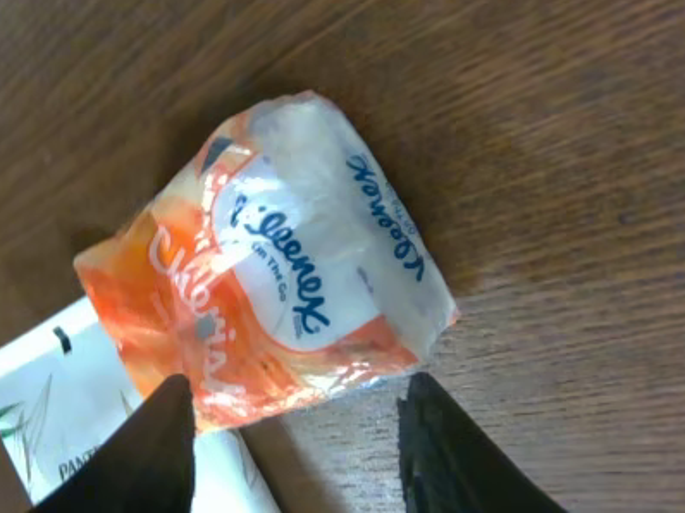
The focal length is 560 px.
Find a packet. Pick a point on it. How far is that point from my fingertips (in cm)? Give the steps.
Where the fingertips would meet: at (284, 406), depth ≈ 9.5 cm
Packet: at (265, 288), depth ≈ 10.3 cm
Forward = object depth - fingertip depth = 10.3 - 9.5 = 0.8 cm
Right of the fingertips ≈ -0.3 cm
Down from the fingertips ≈ -1.9 cm
Total distance = sqrt(forward^2 + right^2 + down^2) = sqrt(0.8^2 + (-0.3)^2 + (-1.9)^2) = 2.1 cm
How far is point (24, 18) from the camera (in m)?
0.16
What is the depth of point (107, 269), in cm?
12.8
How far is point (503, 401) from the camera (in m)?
0.11
